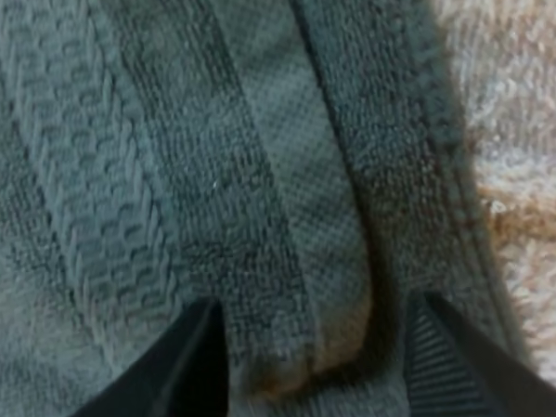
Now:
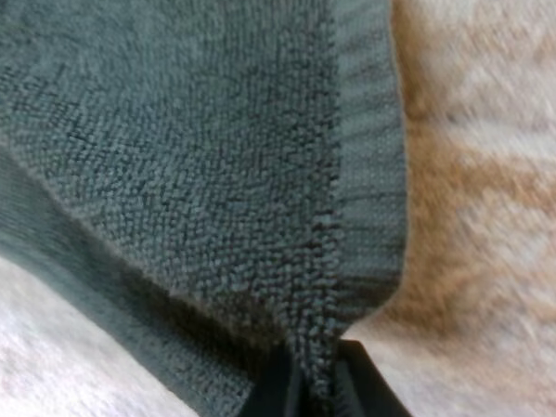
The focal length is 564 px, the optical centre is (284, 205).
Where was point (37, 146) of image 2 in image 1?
out of view
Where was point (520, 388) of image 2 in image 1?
out of view
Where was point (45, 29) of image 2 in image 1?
out of view
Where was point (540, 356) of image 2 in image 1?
out of view
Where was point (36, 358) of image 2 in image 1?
out of view
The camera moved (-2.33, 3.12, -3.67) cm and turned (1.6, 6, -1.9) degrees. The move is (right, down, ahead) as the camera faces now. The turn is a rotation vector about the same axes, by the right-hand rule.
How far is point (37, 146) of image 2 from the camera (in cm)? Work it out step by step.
Match in image 1: out of view, so can't triangulate
Depth: about 16.4 cm
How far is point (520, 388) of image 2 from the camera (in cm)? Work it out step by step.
Match in image 1: out of view, so can't triangulate
Depth: about 18.3 cm
